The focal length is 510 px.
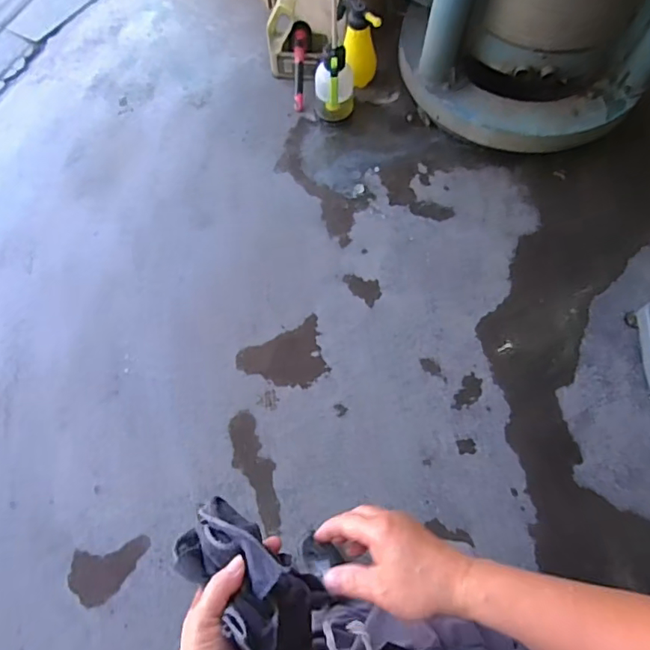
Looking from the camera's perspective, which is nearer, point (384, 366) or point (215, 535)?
point (215, 535)

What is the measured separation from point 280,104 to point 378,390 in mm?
1100

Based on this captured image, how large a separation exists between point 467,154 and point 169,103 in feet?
3.664

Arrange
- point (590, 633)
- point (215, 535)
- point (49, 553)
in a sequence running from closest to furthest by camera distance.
point (590, 633) → point (215, 535) → point (49, 553)

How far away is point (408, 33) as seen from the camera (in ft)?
5.705

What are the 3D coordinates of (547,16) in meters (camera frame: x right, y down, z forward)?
(0.621, -0.859, 1.396)

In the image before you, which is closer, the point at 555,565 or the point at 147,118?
the point at 555,565

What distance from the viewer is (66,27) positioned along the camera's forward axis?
219.4cm

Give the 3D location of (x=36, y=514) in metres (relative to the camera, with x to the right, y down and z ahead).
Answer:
(-0.775, 0.509, 1.361)

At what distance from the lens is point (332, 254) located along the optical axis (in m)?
1.615

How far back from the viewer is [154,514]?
1358 millimetres

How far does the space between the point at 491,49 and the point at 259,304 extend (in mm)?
1046

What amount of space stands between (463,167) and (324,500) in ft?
3.906

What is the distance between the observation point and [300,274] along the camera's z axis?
159.1 cm

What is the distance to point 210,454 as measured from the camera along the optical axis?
1.401 meters

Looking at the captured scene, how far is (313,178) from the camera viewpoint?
1.727 meters

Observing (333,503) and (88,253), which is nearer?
(333,503)

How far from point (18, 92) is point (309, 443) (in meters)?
1.919

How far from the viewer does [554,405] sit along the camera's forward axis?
4.825ft

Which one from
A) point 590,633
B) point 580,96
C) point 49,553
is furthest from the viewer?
point 580,96

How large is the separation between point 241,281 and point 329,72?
2.375 feet

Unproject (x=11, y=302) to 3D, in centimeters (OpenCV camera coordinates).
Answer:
(-101.8, -7.3, 161.2)

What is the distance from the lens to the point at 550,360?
1.502 m
